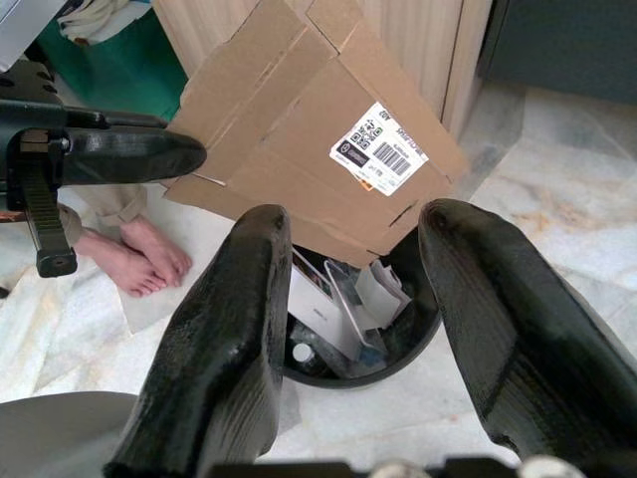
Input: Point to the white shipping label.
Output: (386, 154)
